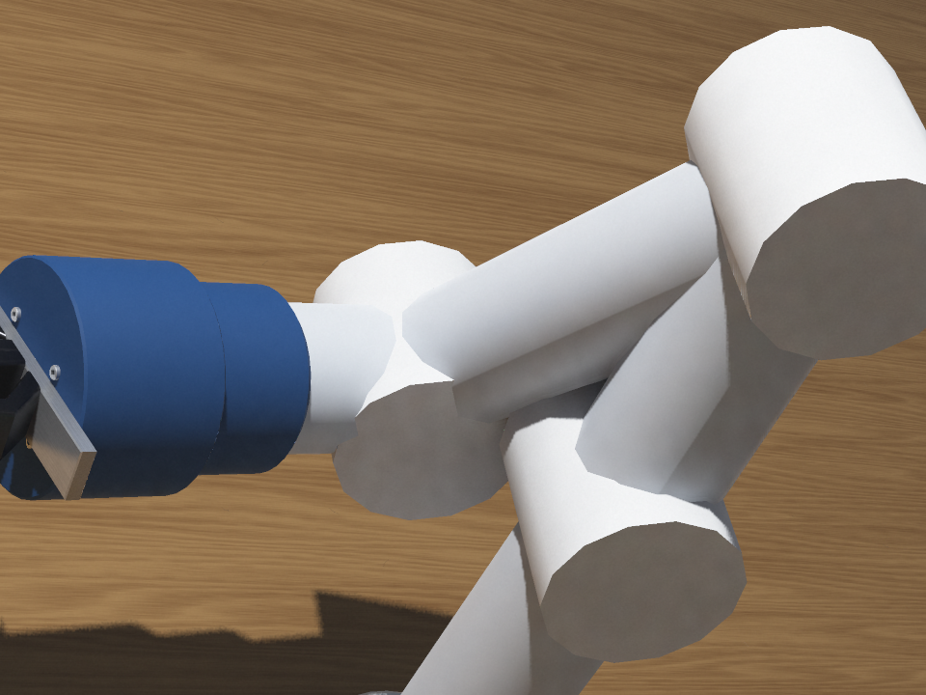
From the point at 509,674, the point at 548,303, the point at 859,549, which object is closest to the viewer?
the point at 548,303

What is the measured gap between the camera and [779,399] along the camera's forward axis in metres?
0.72

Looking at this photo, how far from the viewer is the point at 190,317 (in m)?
0.74

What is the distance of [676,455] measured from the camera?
2.406 ft

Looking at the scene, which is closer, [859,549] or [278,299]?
[278,299]

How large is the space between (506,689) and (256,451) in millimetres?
130

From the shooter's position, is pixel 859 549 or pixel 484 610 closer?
pixel 484 610

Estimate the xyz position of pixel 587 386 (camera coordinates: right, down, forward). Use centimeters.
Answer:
(4.4, 1.4, 78.2)

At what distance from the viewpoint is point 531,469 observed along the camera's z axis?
77.5cm

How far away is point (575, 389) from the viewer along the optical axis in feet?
2.57

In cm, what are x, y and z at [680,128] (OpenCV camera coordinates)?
(14.5, -14.5, 146.6)

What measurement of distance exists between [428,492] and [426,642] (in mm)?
178

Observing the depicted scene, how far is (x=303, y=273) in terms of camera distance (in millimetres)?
1152

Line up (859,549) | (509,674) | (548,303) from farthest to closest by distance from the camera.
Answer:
1. (859,549)
2. (509,674)
3. (548,303)

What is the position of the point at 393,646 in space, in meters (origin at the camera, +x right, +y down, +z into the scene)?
(-0.031, 0.132, 0.977)

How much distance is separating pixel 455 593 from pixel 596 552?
290 millimetres

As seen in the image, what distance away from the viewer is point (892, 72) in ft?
2.34

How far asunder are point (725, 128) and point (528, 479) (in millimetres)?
154

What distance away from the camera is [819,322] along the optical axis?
2.240ft

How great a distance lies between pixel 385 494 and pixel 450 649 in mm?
62

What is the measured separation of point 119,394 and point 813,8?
110.8 centimetres

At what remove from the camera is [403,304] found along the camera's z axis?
2.692ft

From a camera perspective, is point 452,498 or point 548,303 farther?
point 452,498
